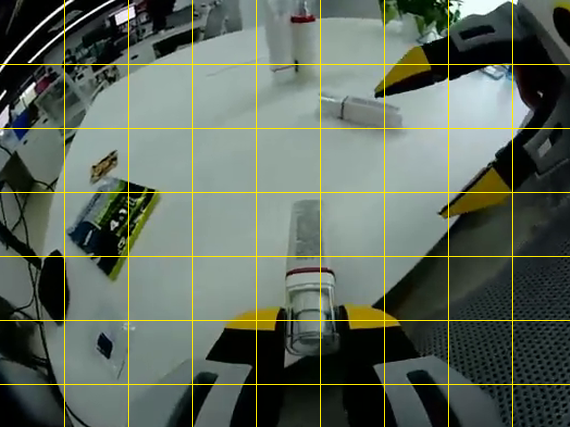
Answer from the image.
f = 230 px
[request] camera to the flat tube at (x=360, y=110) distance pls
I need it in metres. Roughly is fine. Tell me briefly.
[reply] Somewhere near 0.27 m.
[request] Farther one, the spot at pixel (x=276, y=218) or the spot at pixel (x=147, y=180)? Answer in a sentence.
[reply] The spot at pixel (x=147, y=180) sits farther back.
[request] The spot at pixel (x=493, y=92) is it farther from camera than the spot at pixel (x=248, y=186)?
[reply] yes
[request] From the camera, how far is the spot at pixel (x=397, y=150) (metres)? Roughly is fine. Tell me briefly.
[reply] About 0.25 m from the camera.
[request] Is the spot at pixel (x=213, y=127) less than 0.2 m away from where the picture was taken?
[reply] no
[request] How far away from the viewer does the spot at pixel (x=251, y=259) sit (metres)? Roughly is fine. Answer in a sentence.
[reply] The camera is 0.19 m from the spot at pixel (x=251, y=259).
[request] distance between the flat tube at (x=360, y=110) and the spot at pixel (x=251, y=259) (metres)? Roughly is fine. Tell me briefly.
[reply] Best guess: 0.23 m.
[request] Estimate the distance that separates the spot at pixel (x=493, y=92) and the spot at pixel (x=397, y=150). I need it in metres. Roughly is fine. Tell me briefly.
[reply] Around 0.52 m.
